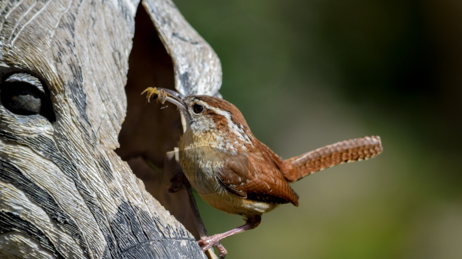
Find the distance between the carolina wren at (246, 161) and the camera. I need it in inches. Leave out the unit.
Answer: 14.7
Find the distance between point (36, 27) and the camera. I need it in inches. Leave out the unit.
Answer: 11.4
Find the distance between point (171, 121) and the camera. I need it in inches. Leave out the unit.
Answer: 14.6
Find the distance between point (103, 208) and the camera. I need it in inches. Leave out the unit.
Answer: 10.9
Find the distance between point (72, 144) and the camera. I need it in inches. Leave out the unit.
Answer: 11.1
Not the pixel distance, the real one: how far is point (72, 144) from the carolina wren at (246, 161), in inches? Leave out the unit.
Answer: 4.8
